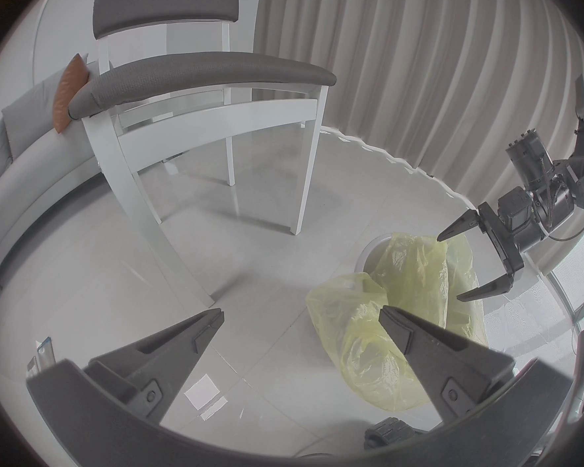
Prompt: Check whether the distance from the camera to the surface at column 389, row 81 exceeds 60 cm. (yes/no)
Response: Yes.

Prompt: From this vantage point, how far off is the surface at column 178, row 191?
Response: 65.5 cm, roughly.

Prompt: Depth to the surface at column 374, row 132, please.
Response: I'd estimate 112.8 cm.

